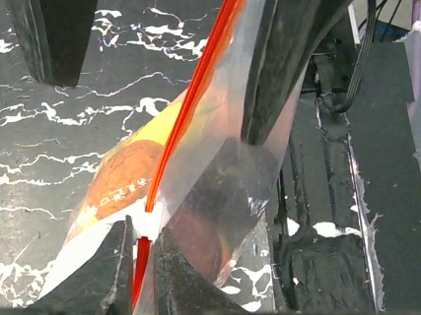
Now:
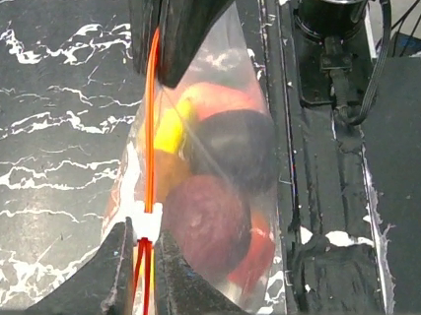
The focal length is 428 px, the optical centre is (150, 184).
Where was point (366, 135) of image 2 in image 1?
[351, 123]
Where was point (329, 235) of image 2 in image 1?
[317, 226]
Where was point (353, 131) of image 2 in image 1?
[338, 119]
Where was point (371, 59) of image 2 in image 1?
[355, 45]
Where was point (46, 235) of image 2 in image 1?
[23, 234]
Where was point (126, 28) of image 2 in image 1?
[103, 14]
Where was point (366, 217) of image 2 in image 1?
[353, 206]
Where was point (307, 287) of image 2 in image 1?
[295, 280]
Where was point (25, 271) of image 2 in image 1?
[1, 272]
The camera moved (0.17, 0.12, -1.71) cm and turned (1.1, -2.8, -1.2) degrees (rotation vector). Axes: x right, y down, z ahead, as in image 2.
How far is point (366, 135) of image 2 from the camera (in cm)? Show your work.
Same point in image 1: (351, 123)
Lens distortion: small
With the camera's turn undone = (351, 123) rotated by (-1.1, 2.8, 1.2) degrees = (378, 134)
Parallax in x = 378 - 366 = 12 px
Pixels from centre = 378 - 150 = 228 px
Depth = (focal length · move right - pixels from centre · move ahead) / parallax = (428 · 0.17 - 228 · (-1.71)) / 12 = (72.76 - (-389.88)) / 12 = 462.64 / 12 = 38.6 cm
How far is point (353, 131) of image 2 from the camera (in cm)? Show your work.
Same point in image 1: (338, 119)
Lens distortion: small
With the camera's turn undone = (338, 119) rotated by (-1.1, 2.8, 1.2) degrees = (364, 130)
Parallax in x = 364 - 353 = 11 px
Pixels from centre = 364 - 150 = 214 px
Depth = (focal length · move right - pixels from centre · move ahead) / parallax = (428 · 0.17 - 214 · (-1.71)) / 11 = (72.76 - (-365.94)) / 11 = 438.7 / 11 = 39.9 cm
